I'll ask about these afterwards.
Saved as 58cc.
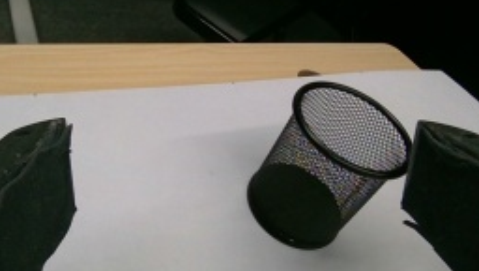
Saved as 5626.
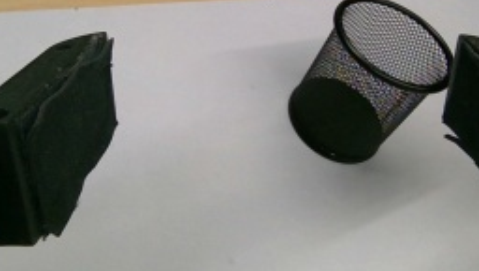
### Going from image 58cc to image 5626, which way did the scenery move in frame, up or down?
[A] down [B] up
[B] up

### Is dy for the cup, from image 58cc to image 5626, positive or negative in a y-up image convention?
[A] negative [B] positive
[B] positive

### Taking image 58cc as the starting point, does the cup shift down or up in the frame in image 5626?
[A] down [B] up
[B] up

